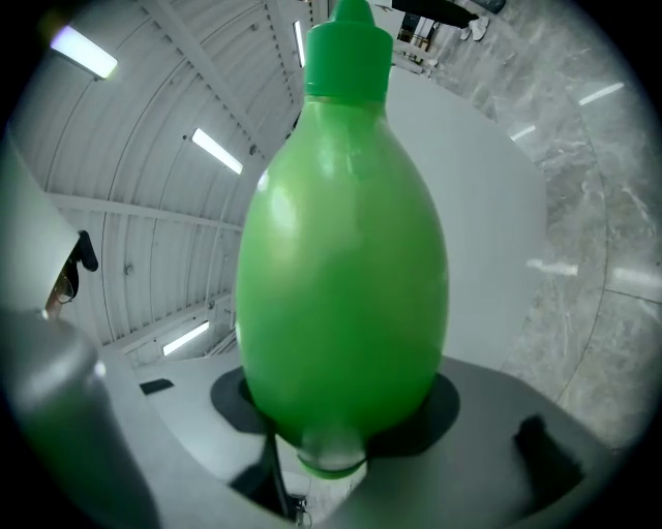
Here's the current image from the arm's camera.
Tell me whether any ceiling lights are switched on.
Yes, several ceiling lights are lit.
Please report the distance between the lens and pixel (x=252, y=174). (in metres) Tell me briefly.
In camera coordinates, pixel (x=252, y=174) has a depth of 3.15 metres.
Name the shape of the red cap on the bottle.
The cap is green, with a narrow, pointed tip.
If I'm looking through this camera, how far away is pixel (x=242, y=223) in metres? Tell me briefly.
The depth at pixel (x=242, y=223) is 3.48 metres.
Guess how far the bottle at (x=343, y=270) is from the lens. (in metres) Use a full sentence.
The distance from the camera to the bottle at (x=343, y=270) is 0.05 metres.
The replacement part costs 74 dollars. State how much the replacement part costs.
The replacement part costs 74 dollars.
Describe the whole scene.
A green bottle with a matching cap fills the middle of a wide, rounded fisheye view, with dark gripper parts near its lower end. Behind it are a plain pale surface, a white ribbed ceiling with bright strip lights, and a shiny grey marbled floor.
